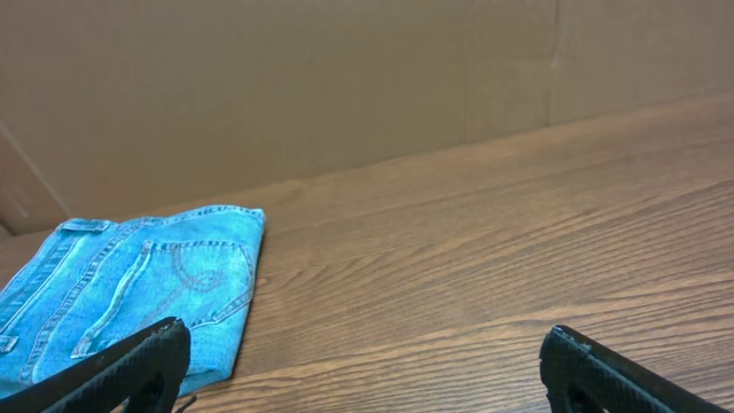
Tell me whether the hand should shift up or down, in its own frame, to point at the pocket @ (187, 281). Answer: Down
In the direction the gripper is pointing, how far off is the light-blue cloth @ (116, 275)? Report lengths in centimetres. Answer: 22.9 cm
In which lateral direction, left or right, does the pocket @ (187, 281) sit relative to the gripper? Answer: Left
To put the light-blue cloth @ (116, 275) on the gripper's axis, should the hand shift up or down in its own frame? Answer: Down
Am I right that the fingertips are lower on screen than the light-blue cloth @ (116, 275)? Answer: Yes
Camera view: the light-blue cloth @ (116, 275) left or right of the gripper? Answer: Left
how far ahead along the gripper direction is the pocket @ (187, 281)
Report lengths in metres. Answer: 0.218 m
